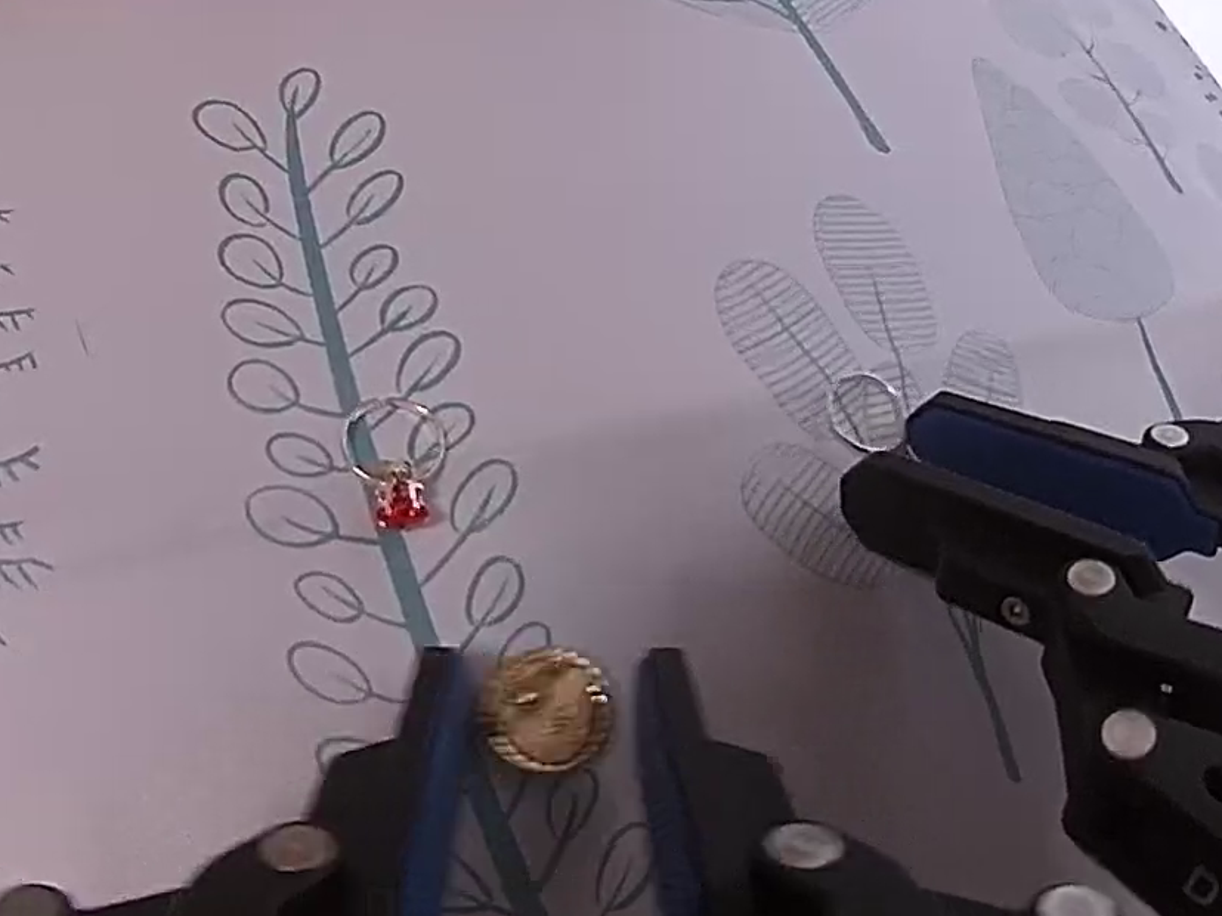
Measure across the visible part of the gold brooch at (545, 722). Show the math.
Actual size ≈ 2.0 cm
Opposite edges: (545, 647), (545, 774)
Size in the image = 774 - 647 = 127 px
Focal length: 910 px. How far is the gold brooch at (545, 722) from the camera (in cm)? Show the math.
Depth = focal length · actual size / size in the image = 910 · 2.0 / 127 = 14.3 cm
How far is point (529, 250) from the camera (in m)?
0.18
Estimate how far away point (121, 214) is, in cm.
16.1
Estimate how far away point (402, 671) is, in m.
0.14
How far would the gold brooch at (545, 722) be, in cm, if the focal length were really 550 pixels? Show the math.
Depth = focal length · actual size / size in the image = 550 · 2.0 / 127 = 8.7 cm
